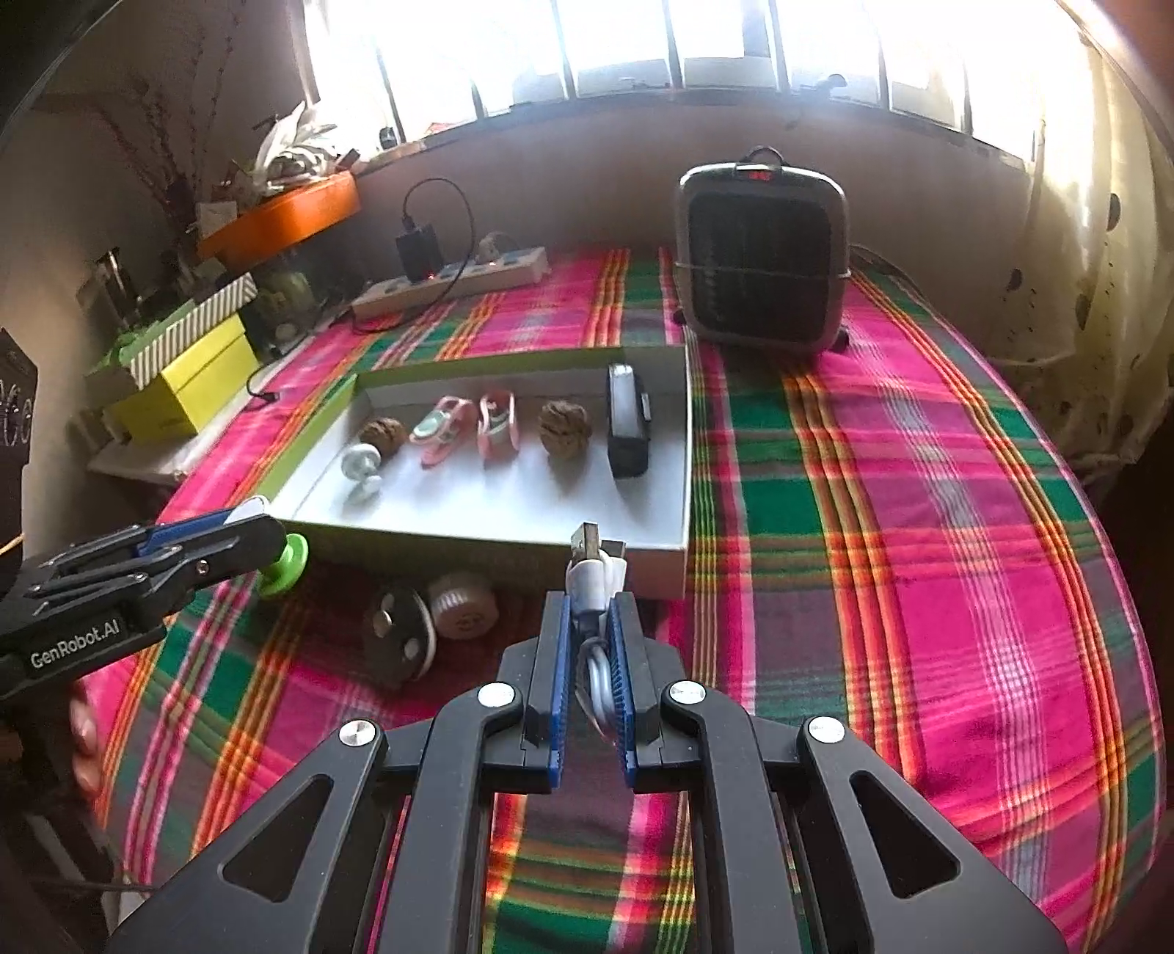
Input: If this image were displayed normally, would the orange planter @ (287, 220) show up on the left or right half?
1) left
2) right
Output: 1)
Input: After a 90-degree counterclockwise rotation of the image, is the walnut @ (564, 425) positioned above or below the orange planter @ (287, 220)?
1) above
2) below
Output: 1)
Input: If pixels are streamed from the bottom row upward, does the walnut @ (564, 425) arrive before the orange planter @ (287, 220)?
1) no
2) yes
Output: 2)
